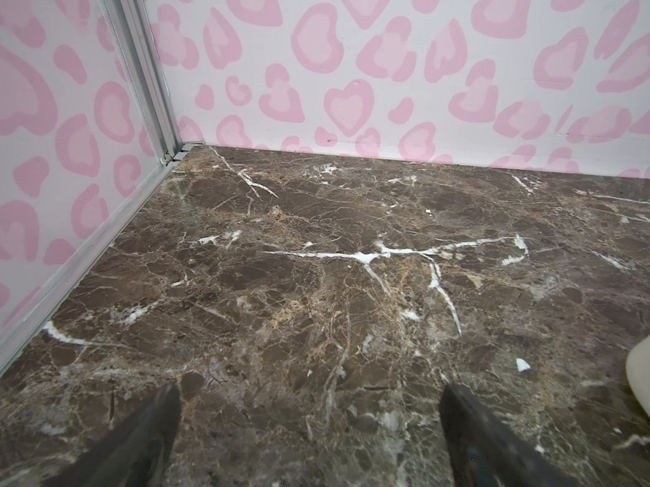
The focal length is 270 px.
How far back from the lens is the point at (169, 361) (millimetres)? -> Approximately 190 millimetres.
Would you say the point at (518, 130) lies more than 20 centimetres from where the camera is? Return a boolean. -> True
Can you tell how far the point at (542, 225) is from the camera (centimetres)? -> Approximately 33.0 centimetres.
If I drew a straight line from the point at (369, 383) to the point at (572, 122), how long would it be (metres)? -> Approximately 0.465 metres.
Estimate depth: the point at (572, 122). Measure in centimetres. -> Approximately 41.1 centimetres.
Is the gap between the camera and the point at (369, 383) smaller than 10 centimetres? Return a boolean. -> False
